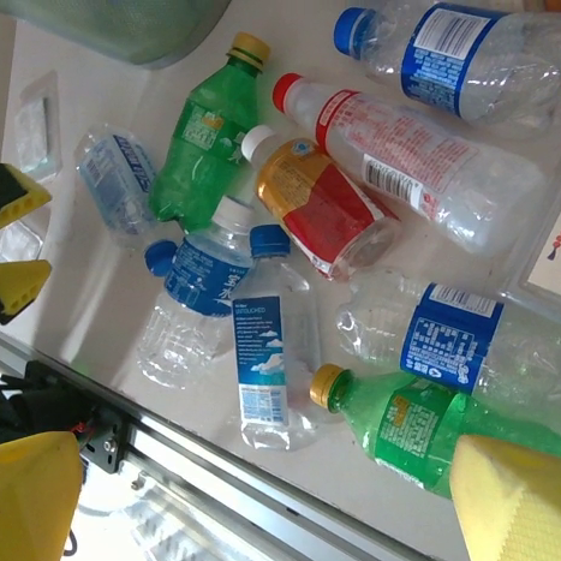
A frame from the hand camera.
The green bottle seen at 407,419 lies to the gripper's right.
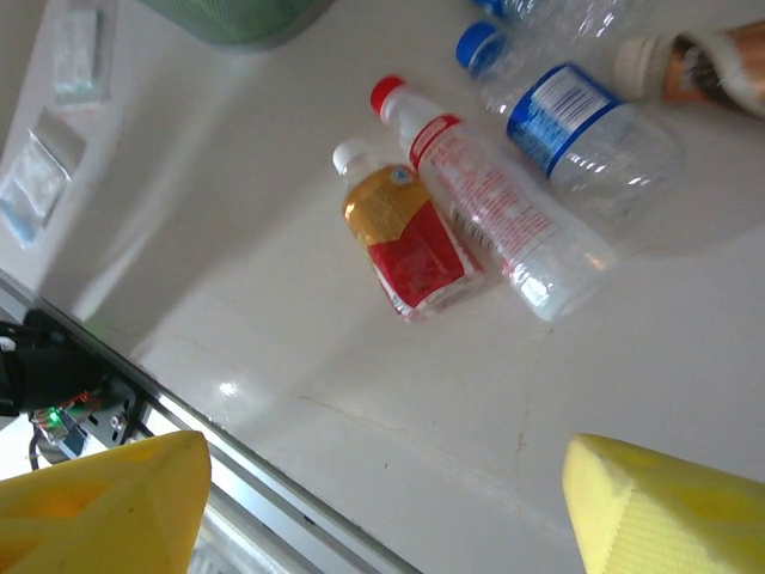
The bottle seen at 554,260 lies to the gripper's right.
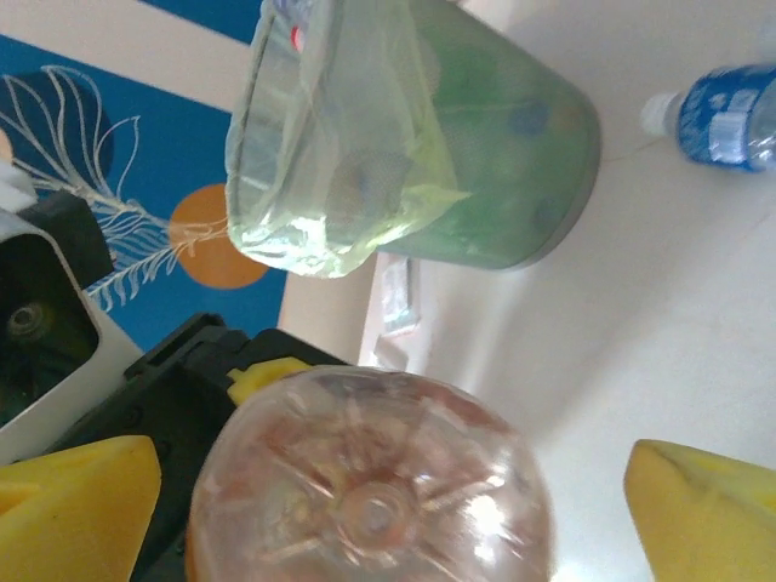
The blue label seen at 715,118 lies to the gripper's right.
